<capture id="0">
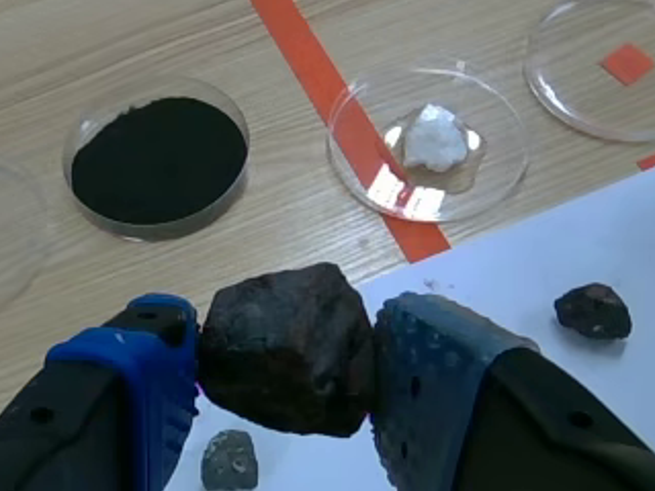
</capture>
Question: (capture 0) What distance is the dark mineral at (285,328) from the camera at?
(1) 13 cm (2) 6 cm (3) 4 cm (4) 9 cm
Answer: (1)

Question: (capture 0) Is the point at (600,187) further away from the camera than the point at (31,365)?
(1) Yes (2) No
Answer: (1)

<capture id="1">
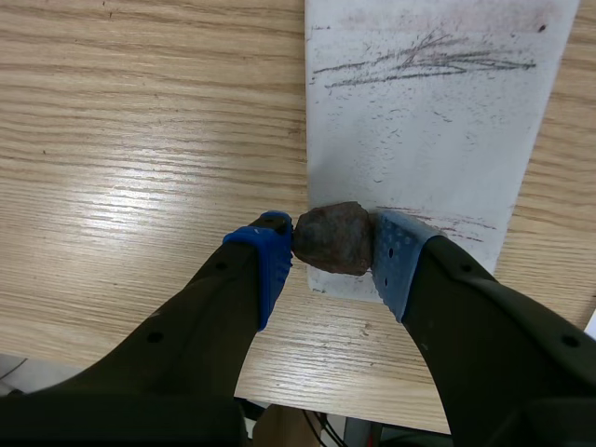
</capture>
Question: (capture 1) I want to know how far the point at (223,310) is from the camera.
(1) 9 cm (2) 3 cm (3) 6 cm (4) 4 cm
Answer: (1)

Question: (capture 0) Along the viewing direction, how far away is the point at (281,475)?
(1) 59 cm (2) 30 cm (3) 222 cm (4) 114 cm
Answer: (2)

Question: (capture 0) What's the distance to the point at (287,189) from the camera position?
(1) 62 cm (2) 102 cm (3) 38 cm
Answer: (3)

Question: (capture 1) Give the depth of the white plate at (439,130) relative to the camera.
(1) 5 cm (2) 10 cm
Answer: (2)

